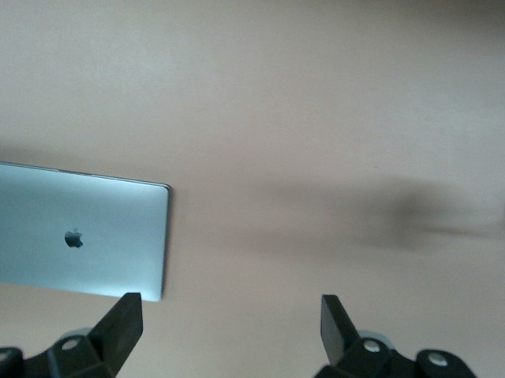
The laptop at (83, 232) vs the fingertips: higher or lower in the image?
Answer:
higher
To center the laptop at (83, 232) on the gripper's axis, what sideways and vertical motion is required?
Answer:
left by 27 cm / down by 5 cm
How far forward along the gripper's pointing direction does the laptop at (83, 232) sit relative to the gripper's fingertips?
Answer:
34 cm
